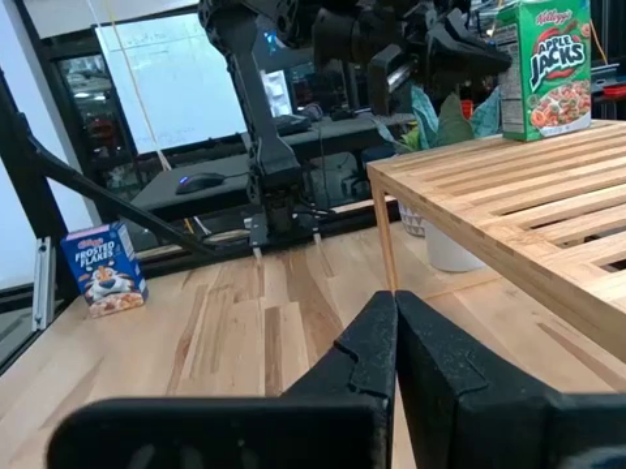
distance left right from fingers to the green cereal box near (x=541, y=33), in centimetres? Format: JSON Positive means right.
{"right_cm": 15.5}
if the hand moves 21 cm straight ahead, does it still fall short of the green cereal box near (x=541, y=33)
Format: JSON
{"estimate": true}
